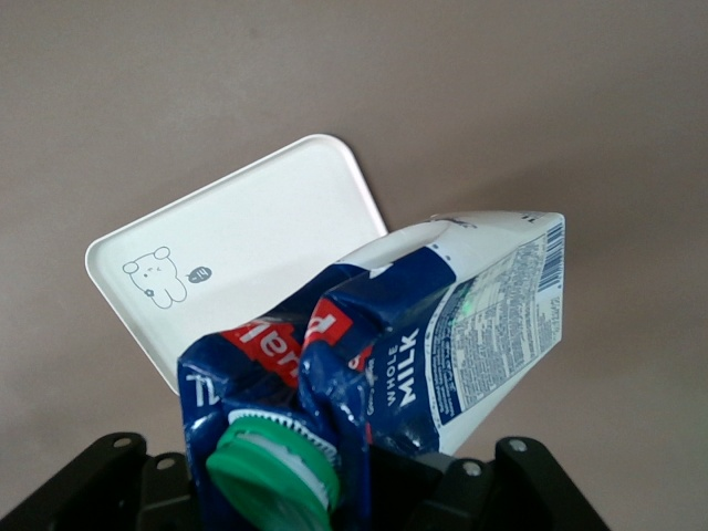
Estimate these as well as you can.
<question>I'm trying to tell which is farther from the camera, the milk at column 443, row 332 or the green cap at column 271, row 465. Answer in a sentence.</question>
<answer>As for the milk at column 443, row 332 and the green cap at column 271, row 465, the farther away is the milk.</answer>
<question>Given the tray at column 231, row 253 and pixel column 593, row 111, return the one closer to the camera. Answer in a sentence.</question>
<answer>The tray at column 231, row 253 and pixel column 593, row 111 differ in depth, and the closer of them is pixel column 593, row 111.</answer>
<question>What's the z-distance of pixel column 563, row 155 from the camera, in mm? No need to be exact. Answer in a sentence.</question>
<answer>The z-distance from the camera to pixel column 563, row 155 is 397 millimetres.</answer>
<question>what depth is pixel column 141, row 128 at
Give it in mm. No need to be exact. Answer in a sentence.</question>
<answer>The distance from the camera to pixel column 141, row 128 is 404 millimetres.</answer>
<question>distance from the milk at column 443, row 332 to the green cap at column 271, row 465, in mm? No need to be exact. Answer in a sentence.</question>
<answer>As the crow flies, the milk at column 443, row 332 to the green cap at column 271, row 465 is 80 millimetres.</answer>
